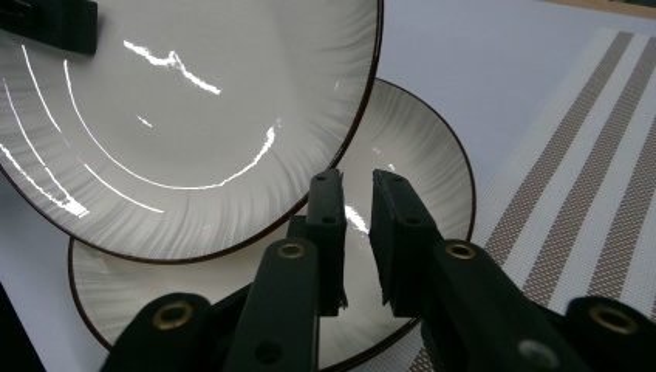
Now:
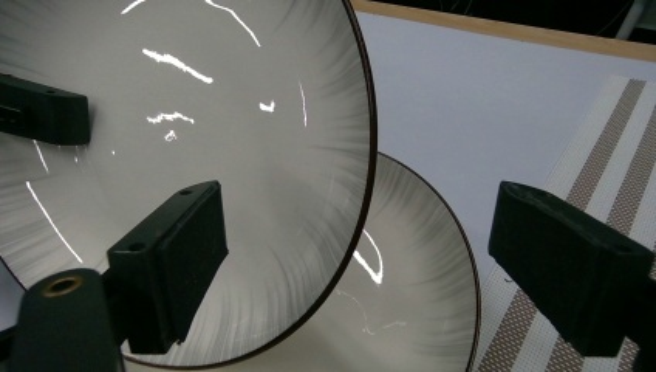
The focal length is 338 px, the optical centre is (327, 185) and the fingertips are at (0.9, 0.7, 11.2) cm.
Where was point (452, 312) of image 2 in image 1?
[448, 213]
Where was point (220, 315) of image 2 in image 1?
[220, 215]
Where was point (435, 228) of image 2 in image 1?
[432, 144]
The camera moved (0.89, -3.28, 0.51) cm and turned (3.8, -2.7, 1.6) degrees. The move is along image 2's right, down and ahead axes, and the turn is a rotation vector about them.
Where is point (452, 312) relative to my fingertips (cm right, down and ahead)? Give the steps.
In image 1: (448, 213)
Lens distortion: small
With the camera's turn undone = (448, 213) rotated by (-3.8, 2.7, -1.6) degrees = (468, 233)
Shift in y = 233 - 312 = -79 px
Pixels from centre = 233 - 185 = 48 px
Depth = (focal length * move down - pixels from centre * move ahead) / shift = (338 * (-3.28) - 48 * 0.51) / (-79) = (-1108.64 - 24.48) / (-79) = -1133.12 / (-79) = 14.3 cm
Right of the camera = (x - centre x) * depth / focal length = (452 - 327) * 14.3 / 338 = 5.3 cm
Down from the camera = (y - centre y) * depth / focal length = (312 - 185) * 14.3 / 338 = 5.4 cm
From the fingertips = (right, down, depth) - fingertips = (5.3, 5.4, 14.3) - (0.9, 0.7, 11.2) = (4.4, 4.7, 3.1) cm
Between the fingers? no
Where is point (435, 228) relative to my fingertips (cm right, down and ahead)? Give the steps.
In image 1: (432, 144)
Lens distortion: small
With the camera's turn undone = (432, 144) rotated by (-3.8, 2.7, -1.6) degrees = (448, 163)
Shift in y = 163 - 228 = -65 px
Pixels from centre = 163 - 185 = -22 px
Depth = (focal length * move down - pixels from centre * move ahead) / shift = (338 * (-3.28) - (-22) * 0.51) / (-65) = (-1108.64 - (-11.22)) / (-65) = -1097.42 / (-65) = 16.9 cm
Right of the camera = (x - centre x) * depth / focal length = (435 - 327) * 16.9 / 338 = 5.4 cm
Down from the camera = (y - centre y) * depth / focal length = (228 - 185) * 16.9 / 338 = 2.1 cm
From the fingertips = (right, down, depth) - fingertips = (5.4, 2.1, 16.9) - (0.9, 0.7, 11.2) = (4.5, 1.4, 5.7) cm
Between the fingers? no
